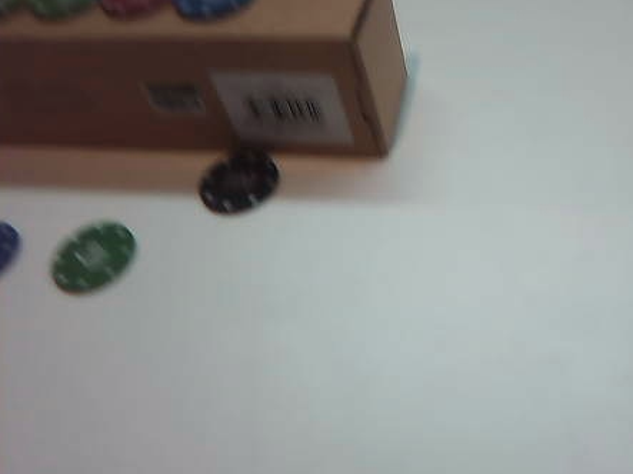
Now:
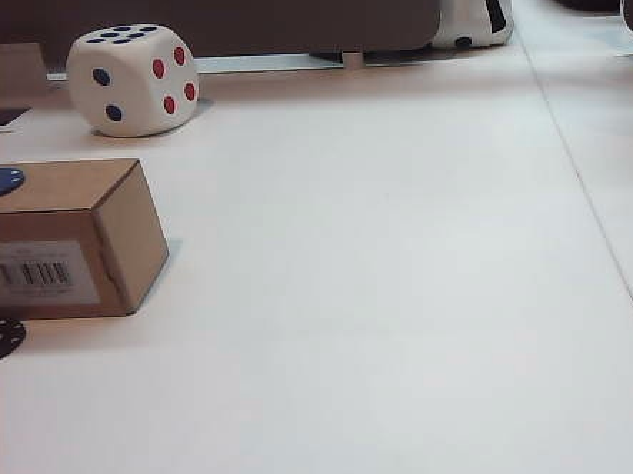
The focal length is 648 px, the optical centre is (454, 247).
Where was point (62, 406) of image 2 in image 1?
[338, 269]
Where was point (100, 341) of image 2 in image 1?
[359, 190]
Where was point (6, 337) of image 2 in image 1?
[259, 178]
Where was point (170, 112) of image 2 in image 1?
out of view
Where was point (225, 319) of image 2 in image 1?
[489, 171]
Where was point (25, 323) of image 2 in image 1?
[276, 160]
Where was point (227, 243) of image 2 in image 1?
[472, 63]
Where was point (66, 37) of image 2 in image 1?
out of view
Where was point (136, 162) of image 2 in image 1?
out of view
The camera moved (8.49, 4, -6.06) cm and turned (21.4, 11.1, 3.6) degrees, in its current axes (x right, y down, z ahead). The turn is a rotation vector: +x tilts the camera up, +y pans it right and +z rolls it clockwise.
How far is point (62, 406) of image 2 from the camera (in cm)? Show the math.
In image 1: (338, 269)
Lens distortion: small
With the camera's turn undone = (338, 269) rotated by (-21.4, -11.1, -3.6) degrees = (193, 550)
Disparity in y = 550 − 406 = 144 px
Pixels from centre = 550 − 247 = 303 px
Depth = (focal length × move down − pixels from centre × move ahead) / disparity = (648 × 4 − 303 × (-6.06)) / 144 = (2592 − (-1836.18)) / 144 = 4428.18 / 144 = 30.8 cm
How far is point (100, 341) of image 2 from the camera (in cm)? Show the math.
In image 1: (359, 190)
Lens distortion: small
With the camera's turn undone = (359, 190) rotated by (-21.4, -11.1, -3.6) degrees = (221, 453)
Disparity in x = 221 − 100 = 121 px
Pixels from centre = 221 − 454 = -233 px
Depth = (focal length × move right − pixels from centre × move ahead) / disparity = (648 × 8.49 − (-233) × (-6.06)) / 121 = (5501.52 − 1411.98) / 121 = 4089.54 / 121 = 33.8 cm
